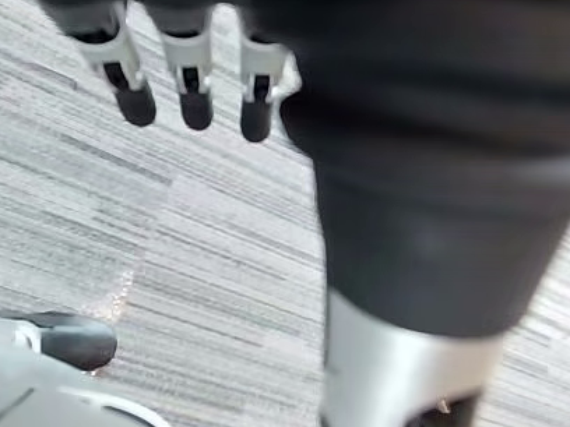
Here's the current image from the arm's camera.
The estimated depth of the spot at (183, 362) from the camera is 59.0cm.
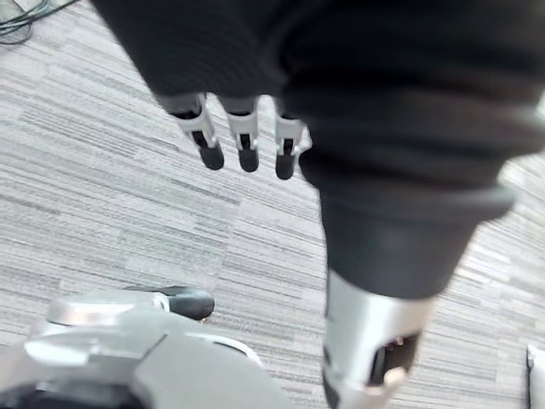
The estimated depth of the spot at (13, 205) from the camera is 48.6cm.
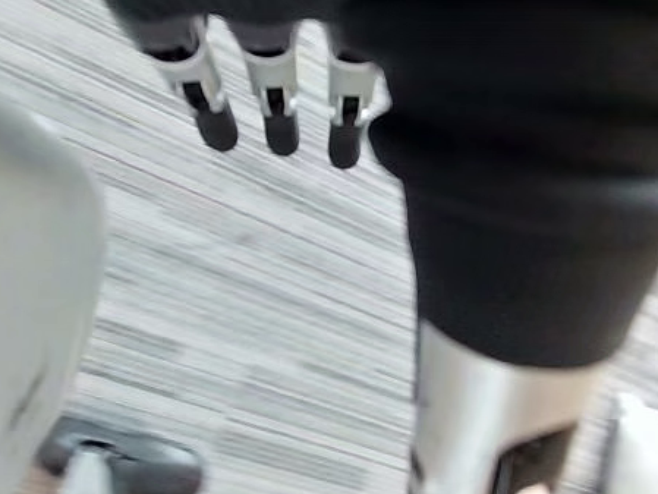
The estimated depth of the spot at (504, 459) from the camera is 7.3cm.
